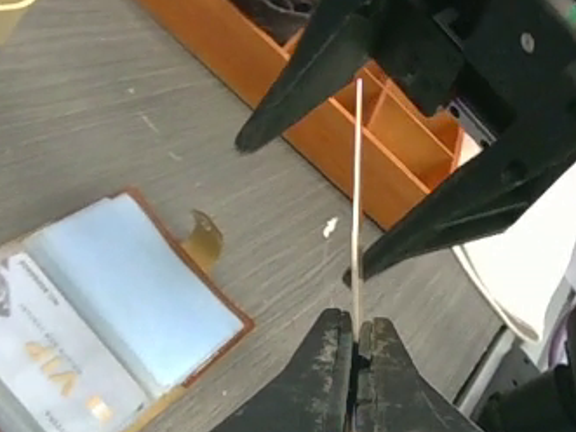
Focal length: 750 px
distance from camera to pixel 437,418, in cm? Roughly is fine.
9 cm
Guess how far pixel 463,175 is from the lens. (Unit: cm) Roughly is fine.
26 cm
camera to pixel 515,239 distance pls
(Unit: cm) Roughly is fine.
68 cm
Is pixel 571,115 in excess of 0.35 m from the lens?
no
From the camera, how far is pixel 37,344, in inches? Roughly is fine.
13 in
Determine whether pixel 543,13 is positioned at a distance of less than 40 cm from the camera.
yes
